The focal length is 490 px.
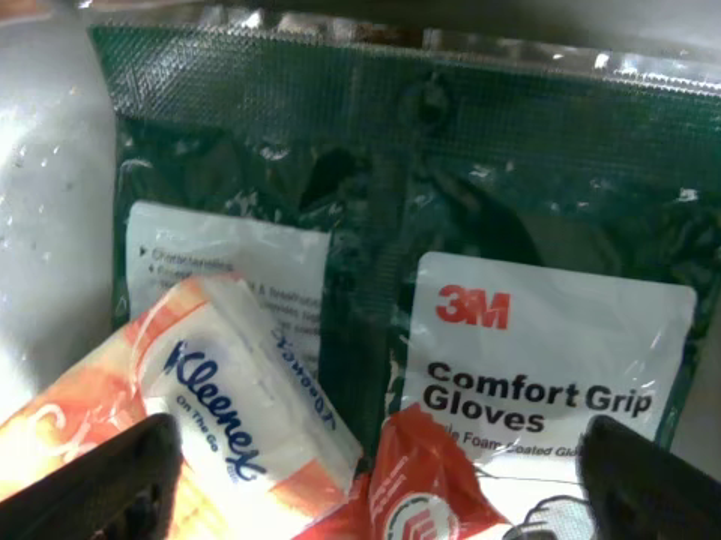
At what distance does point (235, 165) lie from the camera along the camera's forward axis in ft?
0.35

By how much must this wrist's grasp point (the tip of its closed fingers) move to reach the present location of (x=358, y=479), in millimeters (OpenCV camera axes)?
(-3, 10, 7)

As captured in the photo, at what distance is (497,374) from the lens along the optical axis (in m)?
0.10

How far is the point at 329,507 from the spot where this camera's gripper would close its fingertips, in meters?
0.01

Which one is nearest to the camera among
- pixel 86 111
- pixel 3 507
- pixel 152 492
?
pixel 3 507

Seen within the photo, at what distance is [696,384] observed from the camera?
0.355 feet

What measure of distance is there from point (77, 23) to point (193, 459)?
0.10 metres

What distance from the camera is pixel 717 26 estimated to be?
0.10m

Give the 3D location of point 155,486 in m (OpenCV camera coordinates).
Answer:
(-0.038, 0.040, 0.091)

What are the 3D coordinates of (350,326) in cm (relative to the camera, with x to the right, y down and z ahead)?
(-0.2, 1.3, 10.9)

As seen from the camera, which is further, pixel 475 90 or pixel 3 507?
pixel 475 90

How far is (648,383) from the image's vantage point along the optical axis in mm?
103

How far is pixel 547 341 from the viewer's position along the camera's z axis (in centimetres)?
10.4

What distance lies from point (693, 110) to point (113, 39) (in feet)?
0.40

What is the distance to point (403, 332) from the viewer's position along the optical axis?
107 mm

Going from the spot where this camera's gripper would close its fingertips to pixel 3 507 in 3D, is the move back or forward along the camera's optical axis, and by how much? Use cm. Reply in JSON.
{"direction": "back", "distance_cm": 3.3}

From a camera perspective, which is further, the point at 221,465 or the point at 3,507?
the point at 221,465

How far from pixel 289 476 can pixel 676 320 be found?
0.284 ft

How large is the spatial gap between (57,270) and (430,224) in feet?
0.31

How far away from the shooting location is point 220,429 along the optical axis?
94mm

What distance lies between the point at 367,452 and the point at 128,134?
90 millimetres

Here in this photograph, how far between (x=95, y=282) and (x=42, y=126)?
0.04 meters

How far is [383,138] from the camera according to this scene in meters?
0.10

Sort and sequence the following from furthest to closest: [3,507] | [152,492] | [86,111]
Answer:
[86,111]
[152,492]
[3,507]

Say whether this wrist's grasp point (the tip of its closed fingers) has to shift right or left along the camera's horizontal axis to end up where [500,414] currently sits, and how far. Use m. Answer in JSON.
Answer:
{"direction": "right", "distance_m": 0.028}

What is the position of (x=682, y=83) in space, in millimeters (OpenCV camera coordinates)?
(65, -38, 95)

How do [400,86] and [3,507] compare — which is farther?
[400,86]
